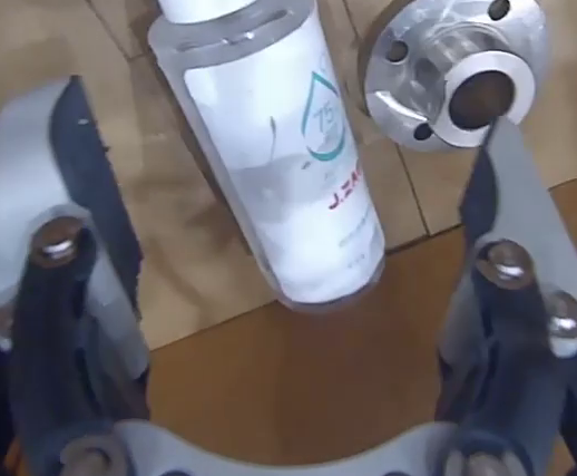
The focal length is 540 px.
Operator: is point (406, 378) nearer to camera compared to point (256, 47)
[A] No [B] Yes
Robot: [A] No
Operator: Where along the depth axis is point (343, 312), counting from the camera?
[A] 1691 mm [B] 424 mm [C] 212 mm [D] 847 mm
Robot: [C] 212 mm
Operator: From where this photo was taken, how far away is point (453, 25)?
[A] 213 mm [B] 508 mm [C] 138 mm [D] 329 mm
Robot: [C] 138 mm
